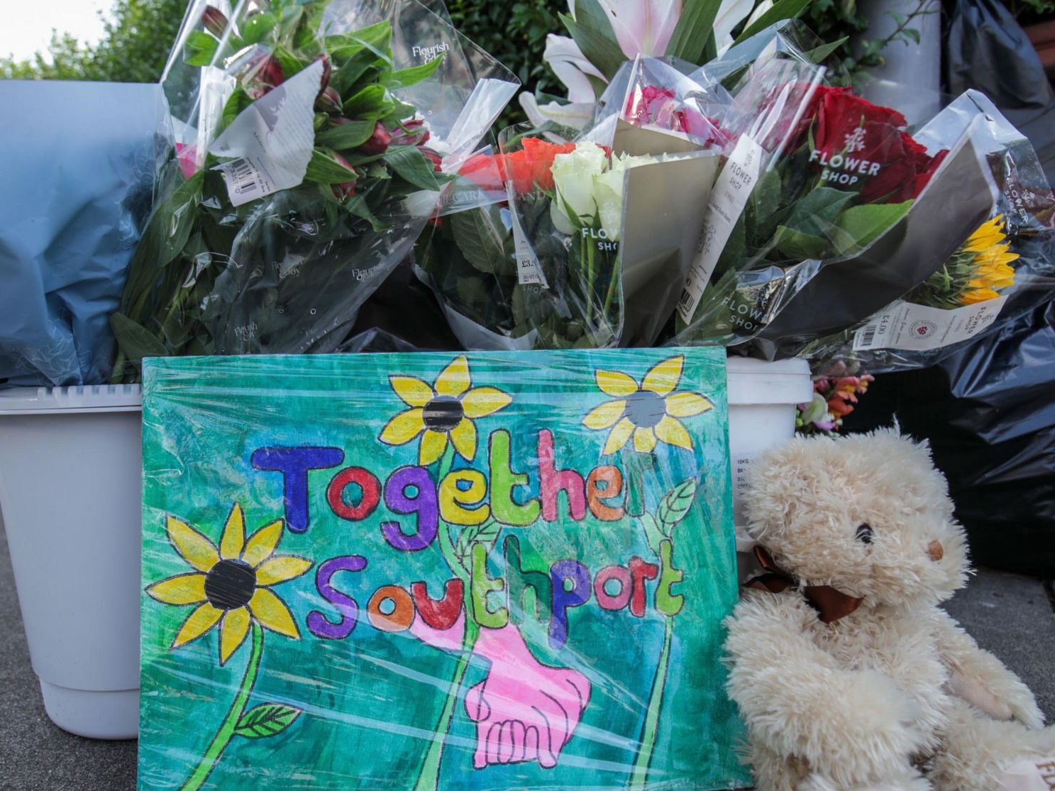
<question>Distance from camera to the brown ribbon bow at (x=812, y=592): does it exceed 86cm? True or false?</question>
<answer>False</answer>
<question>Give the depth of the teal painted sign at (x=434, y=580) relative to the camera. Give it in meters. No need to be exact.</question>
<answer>0.65m</answer>
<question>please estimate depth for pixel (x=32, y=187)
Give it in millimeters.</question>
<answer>616mm</answer>
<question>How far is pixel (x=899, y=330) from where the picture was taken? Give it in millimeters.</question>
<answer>729mm</answer>
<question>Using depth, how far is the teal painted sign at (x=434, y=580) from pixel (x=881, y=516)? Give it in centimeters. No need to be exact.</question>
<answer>31cm</answer>
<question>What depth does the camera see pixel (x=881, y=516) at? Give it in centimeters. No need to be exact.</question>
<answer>65cm</answer>
